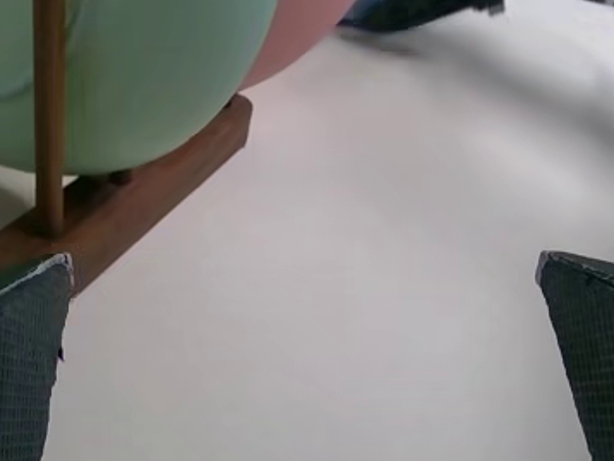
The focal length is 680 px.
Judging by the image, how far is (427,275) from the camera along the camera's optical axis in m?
0.26

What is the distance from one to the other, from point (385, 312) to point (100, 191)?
107mm

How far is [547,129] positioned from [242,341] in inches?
9.78

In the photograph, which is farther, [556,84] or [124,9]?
[556,84]

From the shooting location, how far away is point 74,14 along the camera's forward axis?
170 mm

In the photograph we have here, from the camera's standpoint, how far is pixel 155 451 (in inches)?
6.88

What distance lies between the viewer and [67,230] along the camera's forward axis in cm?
21.0

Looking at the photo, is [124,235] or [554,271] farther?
[124,235]

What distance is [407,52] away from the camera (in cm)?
43.1

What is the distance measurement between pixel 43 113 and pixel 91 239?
0.05 metres

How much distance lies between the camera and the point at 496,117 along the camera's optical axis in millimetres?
385

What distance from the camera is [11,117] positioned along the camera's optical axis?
7.84 inches

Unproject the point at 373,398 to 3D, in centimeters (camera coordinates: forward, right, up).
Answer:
(20.7, 2.0, -5.0)

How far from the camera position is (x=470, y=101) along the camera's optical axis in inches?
15.51

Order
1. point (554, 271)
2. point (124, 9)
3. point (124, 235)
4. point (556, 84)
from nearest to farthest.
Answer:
point (554, 271)
point (124, 9)
point (124, 235)
point (556, 84)

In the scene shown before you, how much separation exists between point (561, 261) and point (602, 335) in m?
0.01

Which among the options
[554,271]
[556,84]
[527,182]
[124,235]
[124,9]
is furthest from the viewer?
[556,84]

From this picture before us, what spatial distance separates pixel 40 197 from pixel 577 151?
0.29 m

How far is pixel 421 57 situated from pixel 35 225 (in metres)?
0.29

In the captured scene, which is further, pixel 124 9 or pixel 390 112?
pixel 390 112

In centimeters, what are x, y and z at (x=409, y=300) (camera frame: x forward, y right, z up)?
(24.7, 3.6, -2.5)

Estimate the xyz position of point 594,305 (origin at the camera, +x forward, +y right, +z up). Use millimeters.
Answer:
(92, 37, -10)

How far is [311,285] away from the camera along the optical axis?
0.24 meters
